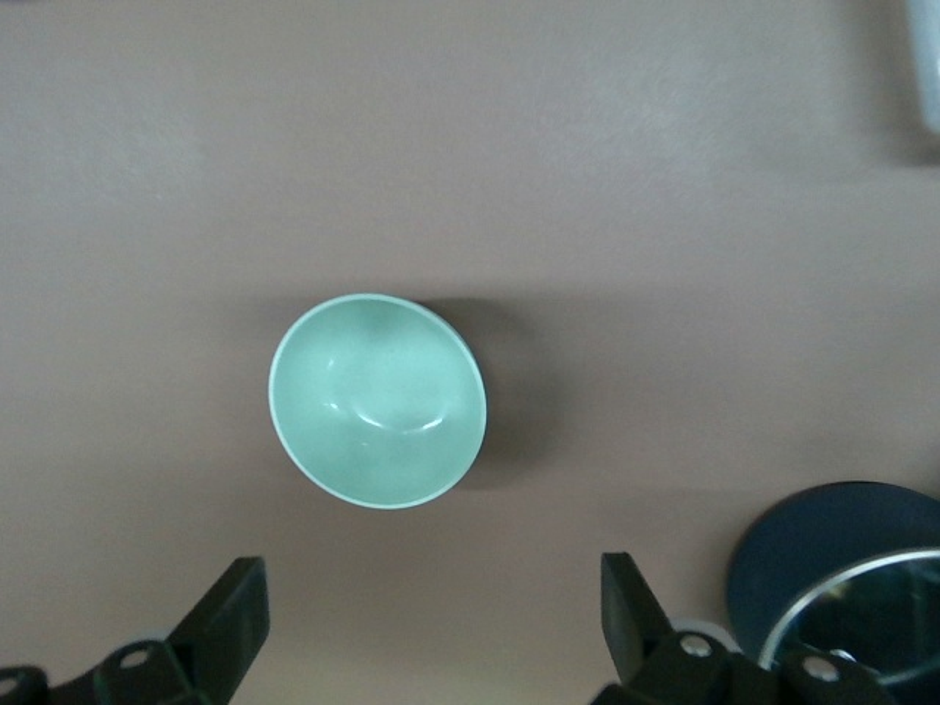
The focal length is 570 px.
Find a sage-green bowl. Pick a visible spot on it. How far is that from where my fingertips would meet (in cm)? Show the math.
Where the fingertips would meet: at (436, 561), depth: about 16.4 cm
Sage-green bowl: at (376, 395), depth: about 39.6 cm
Ahead = object depth - fingertip depth = 39.6 - 16.4 = 23.2 cm
Right of the fingertips: about -5.7 cm
Down from the fingertips: about -3.1 cm
Total distance = sqrt(ahead^2 + right^2 + down^2) = sqrt(23.2^2 + (-5.7)^2 + (-3.1)^2) = 24.1 cm
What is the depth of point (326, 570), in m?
0.441
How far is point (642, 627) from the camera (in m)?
0.114
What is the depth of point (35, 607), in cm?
50.2
